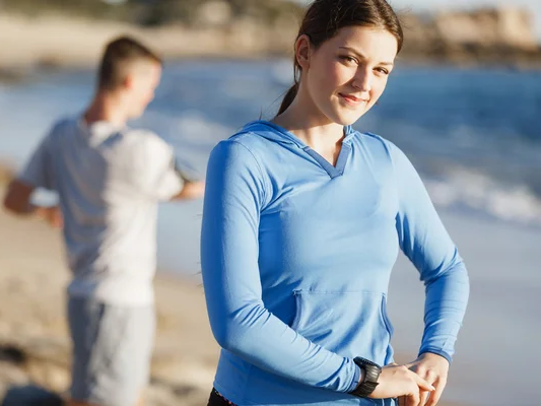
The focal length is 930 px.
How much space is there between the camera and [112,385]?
3.50m

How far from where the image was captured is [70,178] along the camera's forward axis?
11.7ft

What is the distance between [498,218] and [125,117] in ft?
26.8

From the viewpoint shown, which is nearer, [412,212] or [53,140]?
[412,212]

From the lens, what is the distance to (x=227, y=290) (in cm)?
174

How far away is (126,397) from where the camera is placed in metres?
3.52

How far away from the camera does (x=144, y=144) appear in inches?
138

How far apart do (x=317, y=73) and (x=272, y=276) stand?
0.43 metres

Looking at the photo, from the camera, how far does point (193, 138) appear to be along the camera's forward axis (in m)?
18.0

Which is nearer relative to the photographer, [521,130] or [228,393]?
[228,393]

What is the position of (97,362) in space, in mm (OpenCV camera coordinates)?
(-653, 605, 3509)

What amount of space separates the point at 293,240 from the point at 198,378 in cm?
377

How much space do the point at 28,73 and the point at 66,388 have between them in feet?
123

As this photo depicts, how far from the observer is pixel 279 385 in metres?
1.85

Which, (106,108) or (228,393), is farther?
(106,108)

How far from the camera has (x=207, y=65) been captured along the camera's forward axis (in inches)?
2751

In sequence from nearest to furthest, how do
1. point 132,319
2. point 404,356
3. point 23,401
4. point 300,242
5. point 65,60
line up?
point 300,242, point 132,319, point 23,401, point 404,356, point 65,60

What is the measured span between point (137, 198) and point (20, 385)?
131 centimetres

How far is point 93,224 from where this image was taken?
11.5ft

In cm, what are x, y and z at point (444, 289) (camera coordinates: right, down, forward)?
(38, 19, 205)

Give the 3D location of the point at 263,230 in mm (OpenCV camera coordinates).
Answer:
(-14, 54, 1808)

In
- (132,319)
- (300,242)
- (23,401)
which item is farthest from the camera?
(23,401)

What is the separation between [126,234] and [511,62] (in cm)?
7929
